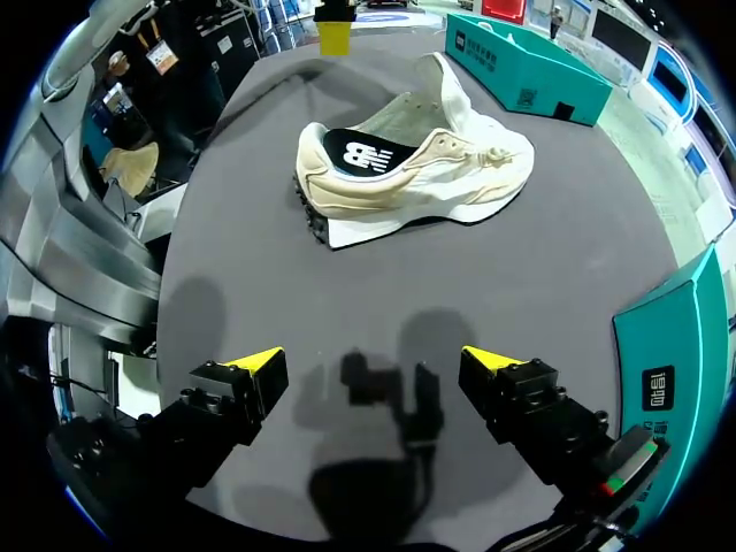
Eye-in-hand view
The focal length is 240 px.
camera-nearest of point (421, 442) and point (207, 307): point (421, 442)
larger camera distance point (416, 355) or the shoe at (428, 161): point (416, 355)
point (338, 345) observed depth: 22.1 centimetres
